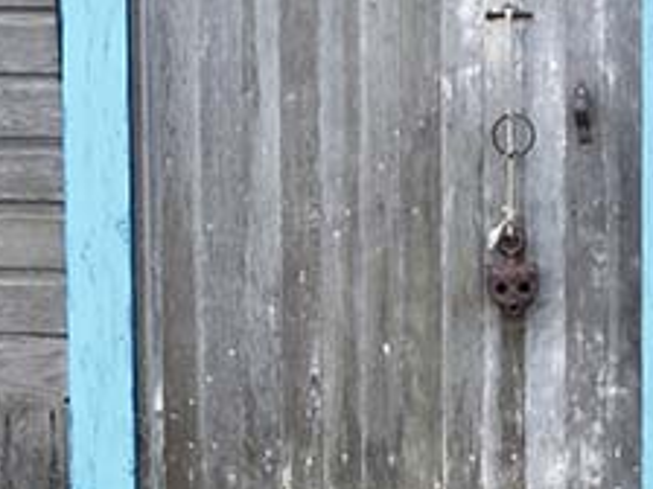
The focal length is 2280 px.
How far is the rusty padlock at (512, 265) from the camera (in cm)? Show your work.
Endpoints: (513, 222), (512, 319)
Actual span ≈ 23.9 cm
Span in pixels = √((513 - 512)² + (319 - 222)²) = 97 px
Distance = focal length · actual span / span in pixels = 2280 · 23.9 / 97 = 561.8 cm
